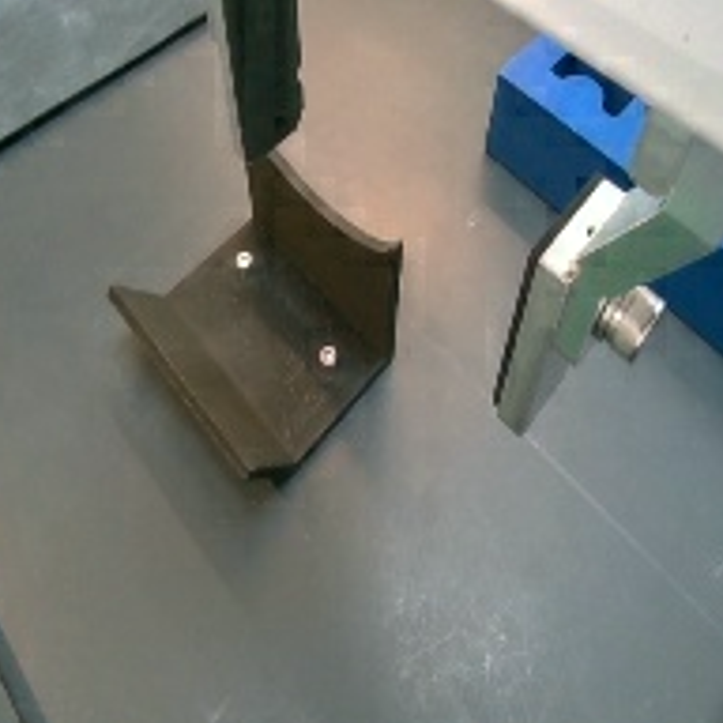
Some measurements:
**So is the point at (62, 220) further from the camera than 200 mm, would you say?
a) No b) Yes**
b)

**how far between the dark U-shaped block at (276, 340) and the point at (62, 220)
a) 170 mm b) 28 mm c) 51 mm d) 93 mm**
a)

**What is the Euclidean distance between the point at (43, 378) and the point at (713, 491)?
a) 811 mm b) 551 mm c) 374 mm**
c)

**When you look at this photo, can you tell me which of the two, the point at (370, 649) or the point at (28, 13), is positioned farther away from the camera that took it?
a) the point at (28, 13) b) the point at (370, 649)**
a)

**Please verify whether the lens is less than 200 mm from the dark U-shaped block at (276, 340).
a) Yes b) No**
b)

**So how far away from us is the point at (310, 551) in this picture?
a) 428 mm b) 140 mm c) 295 mm d) 203 mm**
c)

**Compute the norm of the vector from the point at (58, 480) to the point at (310, 551).
a) 138 mm b) 76 mm**
a)

**Along the viewing direction, how far away is the point at (713, 491)?
a) 501 mm b) 312 mm c) 194 mm**
b)

